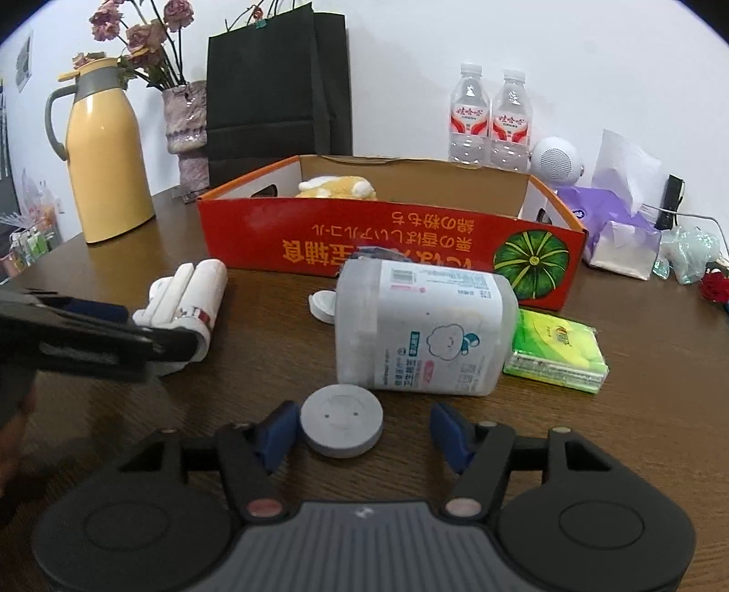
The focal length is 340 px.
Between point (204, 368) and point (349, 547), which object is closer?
point (349, 547)

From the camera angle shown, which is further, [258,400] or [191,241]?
[191,241]

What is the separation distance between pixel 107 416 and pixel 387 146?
56.0 centimetres

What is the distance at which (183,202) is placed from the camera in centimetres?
53.8

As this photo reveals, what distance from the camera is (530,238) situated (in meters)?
0.209

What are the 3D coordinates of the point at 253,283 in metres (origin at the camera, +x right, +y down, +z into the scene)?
(-0.096, -0.040, 0.277)

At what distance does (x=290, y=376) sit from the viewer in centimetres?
19.0

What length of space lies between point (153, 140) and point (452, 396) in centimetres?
95.5

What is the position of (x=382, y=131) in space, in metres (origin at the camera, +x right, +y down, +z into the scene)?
(0.029, -0.342, 0.513)

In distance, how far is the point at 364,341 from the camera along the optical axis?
15.4cm

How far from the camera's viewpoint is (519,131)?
15.02 inches

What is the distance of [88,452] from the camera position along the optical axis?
5.31 inches

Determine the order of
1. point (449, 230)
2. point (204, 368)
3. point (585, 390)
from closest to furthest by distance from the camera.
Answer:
point (585, 390) < point (204, 368) < point (449, 230)

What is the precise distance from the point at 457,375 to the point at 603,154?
37.7 cm

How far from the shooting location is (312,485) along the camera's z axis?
0.136 metres

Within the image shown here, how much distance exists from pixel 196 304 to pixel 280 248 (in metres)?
0.099

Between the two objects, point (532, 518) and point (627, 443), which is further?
point (627, 443)

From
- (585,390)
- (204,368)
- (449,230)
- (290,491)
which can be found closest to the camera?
(290,491)

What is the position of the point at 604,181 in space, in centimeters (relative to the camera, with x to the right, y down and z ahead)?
(29.1, -18.1, 30.7)

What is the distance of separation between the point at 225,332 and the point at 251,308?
32 millimetres

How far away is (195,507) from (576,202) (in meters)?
0.449

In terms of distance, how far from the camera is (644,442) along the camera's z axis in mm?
138

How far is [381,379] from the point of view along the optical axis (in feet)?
0.550
